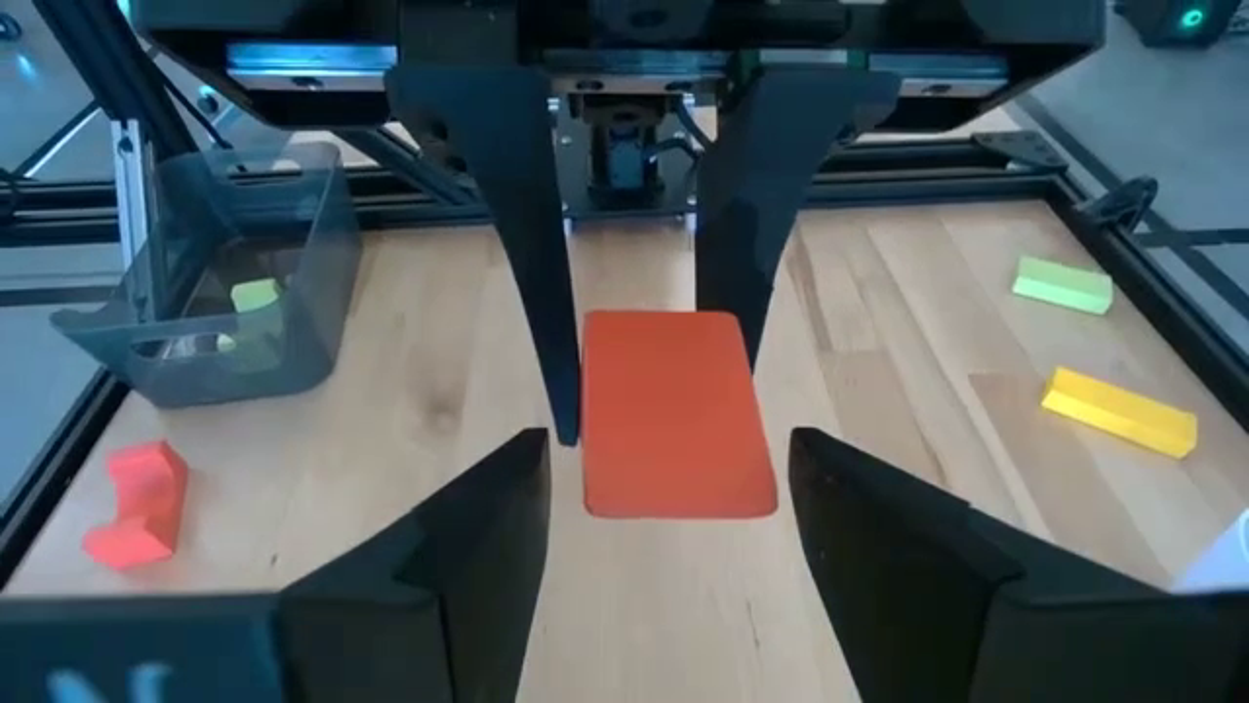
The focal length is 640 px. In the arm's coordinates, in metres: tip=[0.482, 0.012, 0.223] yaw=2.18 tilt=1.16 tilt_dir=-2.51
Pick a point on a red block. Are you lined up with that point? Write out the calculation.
Red block: at (137, 539)
Spot straight below the gripper: (682, 460)
Error right in the picture ~ -0.272 m
Error up in the picture ~ 0.102 m (as if seen from straight overhead; perspective puts the point's pixel below the landing spot)
Picture right, in the arm's axes = (cos(yaw), sin(yaw)) = (cos(2.18), sin(2.18)) = (-0.572, 0.820)
Picture up, in the arm's axes = (-sin(yaw), cos(yaw)) = (-0.820, -0.572)
Move = error right * picture right + error up * picture up = -0.272 * (-0.572, 0.820) + 0.102 * (-0.820, -0.572) = (0.072, -0.281) m
Target = tip + move = (0.482, 0.012) + (0.072, -0.281) = (0.554, -0.269) m
Length of the move = sqrt(0.072**2 + (-0.281)**2) = 0.290 m
Lined up (within 0.02 m)? 0.290 >= 0.02, so no
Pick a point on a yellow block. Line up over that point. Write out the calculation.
Yellow block: at (1125, 413)
Spot straight below the gripper: (682, 460)
Error right in the picture ~ 0.279 m
Error up in the picture ~ 0.177 m
Picture right, in the arm's axes = (cos(yaw), sin(yaw)) = (cos(2.18), sin(2.18)) = (-0.572, 0.820)
Picture up, in the arm's axes = (-sin(yaw), cos(yaw)) = (-0.820, -0.572)
Move = error right * picture right + error up * picture up = 0.279 * (-0.572, 0.820) + 0.177 * (-0.820, -0.572) = (-0.305, 0.128) m
Target = tip + move = (0.482, 0.012) + (-0.305, 0.128) = (0.177, 0.140) m
Length of the move = sqrt((-0.305)**2 + 0.128**2) = 0.331 m
Lined up before the move (within 0.02 m)? 0.331 >= 0.02, so no
